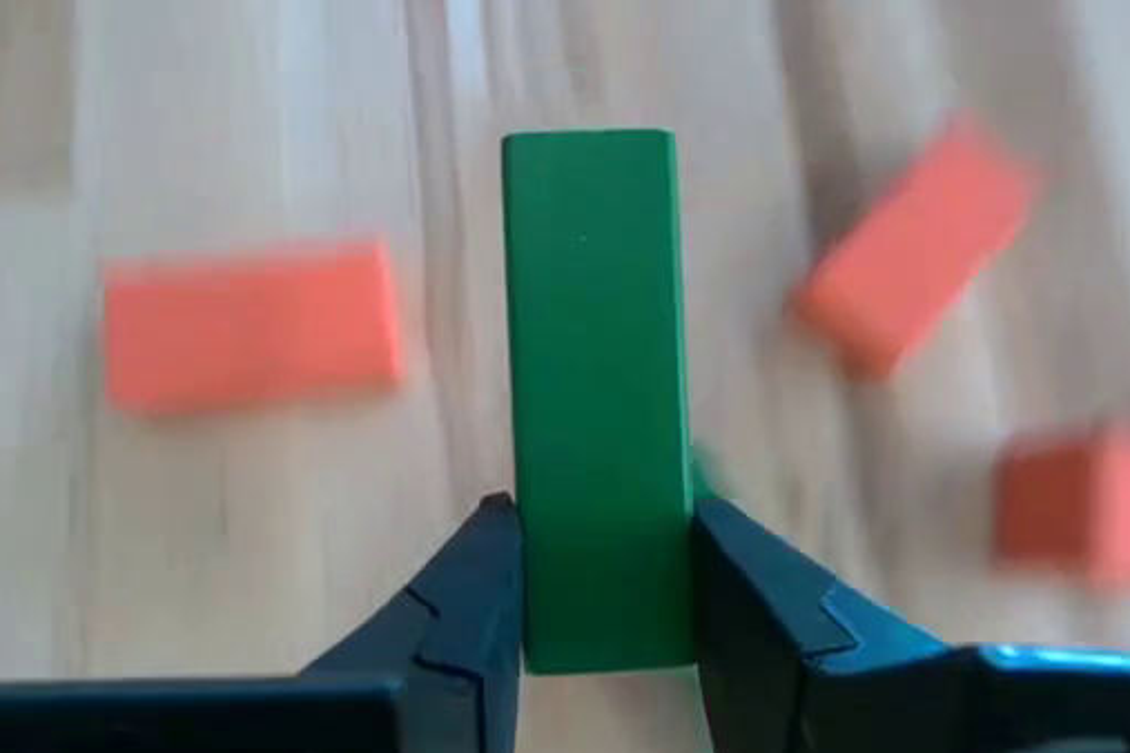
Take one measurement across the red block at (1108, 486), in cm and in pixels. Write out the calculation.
Actual size ~ 3.3 cm
Edge pixels: (1108, 428), (1108, 589)
Apparent size = 589 - 428 = 161 px
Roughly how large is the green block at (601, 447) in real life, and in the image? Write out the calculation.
Actual size ~ 7.5 cm
Edge pixels: (587, 133), (611, 669)
Apparent size = sqrt((611 - 587)**2 + (669 - 133)**2) = 537 px
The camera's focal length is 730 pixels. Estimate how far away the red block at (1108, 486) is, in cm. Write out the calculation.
Depth = focal length * actual size / apparent size = 730 * 3.3 / 161 = 15.0 cm
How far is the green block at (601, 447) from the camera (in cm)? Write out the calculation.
Depth = focal length * actual size / apparent size = 730 * 7.5 / 537 = 10.2 cm
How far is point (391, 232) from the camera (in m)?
0.180
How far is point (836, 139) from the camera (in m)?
0.195
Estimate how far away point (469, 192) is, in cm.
18.4
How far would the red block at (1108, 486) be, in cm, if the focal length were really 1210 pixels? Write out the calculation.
Depth = focal length * actual size / apparent size = 1210 * 3.3 / 161 = 24.8 cm
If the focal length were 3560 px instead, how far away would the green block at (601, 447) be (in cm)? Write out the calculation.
Depth = focal length * actual size / apparent size = 3560 * 7.5 / 537 = 49.7 cm
